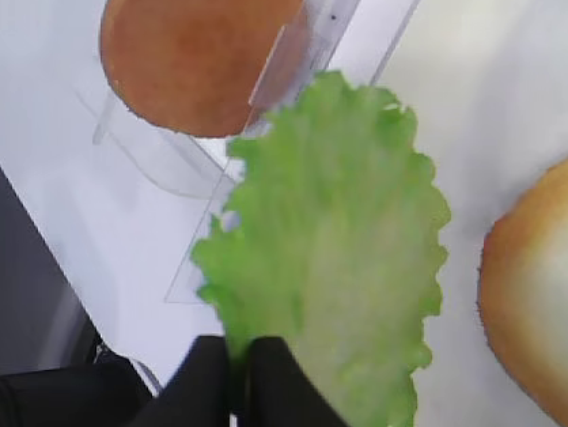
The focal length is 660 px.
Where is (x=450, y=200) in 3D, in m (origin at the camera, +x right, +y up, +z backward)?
(0.065, 0.005, -0.264)

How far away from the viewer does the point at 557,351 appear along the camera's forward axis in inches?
8.33

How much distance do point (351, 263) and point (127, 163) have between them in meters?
0.318

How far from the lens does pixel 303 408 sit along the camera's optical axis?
0.294 ft

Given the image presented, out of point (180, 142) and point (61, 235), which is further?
point (61, 235)

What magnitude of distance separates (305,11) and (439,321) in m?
0.155

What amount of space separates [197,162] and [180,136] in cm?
2.7

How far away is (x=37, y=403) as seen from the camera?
40.6 centimetres

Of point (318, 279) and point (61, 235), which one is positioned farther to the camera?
point (61, 235)

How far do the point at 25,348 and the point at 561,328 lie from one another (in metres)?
0.553

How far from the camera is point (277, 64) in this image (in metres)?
0.314

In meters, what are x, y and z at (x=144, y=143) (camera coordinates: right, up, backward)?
(-0.091, 0.046, -0.428)

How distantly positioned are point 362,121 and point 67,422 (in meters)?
0.331

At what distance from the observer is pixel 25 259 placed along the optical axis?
0.660 meters

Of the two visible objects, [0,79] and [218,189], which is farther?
[0,79]

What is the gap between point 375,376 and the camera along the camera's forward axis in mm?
158

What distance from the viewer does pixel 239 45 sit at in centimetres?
29.8

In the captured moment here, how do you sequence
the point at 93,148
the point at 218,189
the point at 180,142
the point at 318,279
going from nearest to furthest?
1. the point at 318,279
2. the point at 218,189
3. the point at 180,142
4. the point at 93,148

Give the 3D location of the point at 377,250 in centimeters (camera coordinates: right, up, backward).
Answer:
(2.2, -0.9, -15.8)

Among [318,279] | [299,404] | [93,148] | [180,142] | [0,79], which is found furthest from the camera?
[0,79]

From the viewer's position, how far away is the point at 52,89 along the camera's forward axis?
0.533 metres

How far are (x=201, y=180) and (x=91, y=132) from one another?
142 mm

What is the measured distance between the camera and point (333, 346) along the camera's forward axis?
150mm
